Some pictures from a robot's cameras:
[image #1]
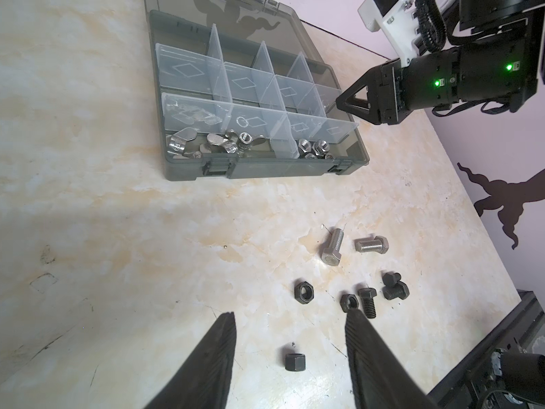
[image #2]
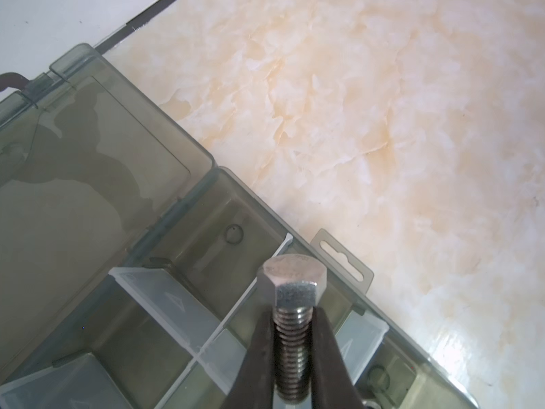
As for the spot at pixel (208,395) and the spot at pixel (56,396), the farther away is the spot at pixel (208,395).
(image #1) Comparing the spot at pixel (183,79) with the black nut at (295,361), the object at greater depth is the spot at pixel (183,79).
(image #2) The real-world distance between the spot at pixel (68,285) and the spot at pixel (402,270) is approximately 0.257 m.
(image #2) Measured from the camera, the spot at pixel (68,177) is 0.207 m away.
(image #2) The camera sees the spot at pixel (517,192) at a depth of 0.182 m.
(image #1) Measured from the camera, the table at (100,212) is 0.225 m away.
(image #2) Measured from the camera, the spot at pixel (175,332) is 0.119 m away.
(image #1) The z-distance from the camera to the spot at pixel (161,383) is 0.201 m.
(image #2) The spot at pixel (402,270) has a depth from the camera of 0.174 m.
